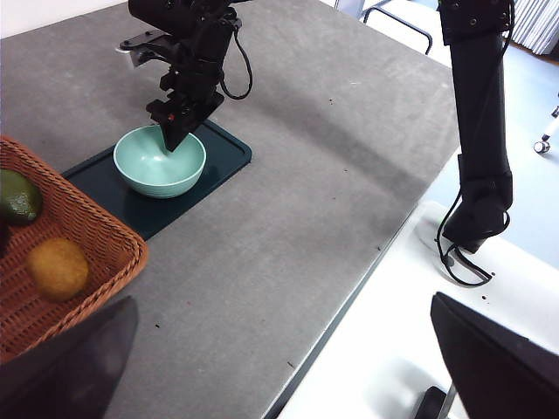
Would shifting the gripper to the right, as the camera sees it, shrink its sideways misalignment with the orange-brown fruit?
Options: no | yes
Answer:
no
To bring the orange-brown fruit and the gripper together by moving only the gripper, which way should it go in the camera view: right or left?
Options: left | right
Answer:
left
If the basket near (79, 236) were knocked straight sideways toward the farther of the photo's left and right edges, which edge would it head for, left or right?
Options: right | left
Answer:
right
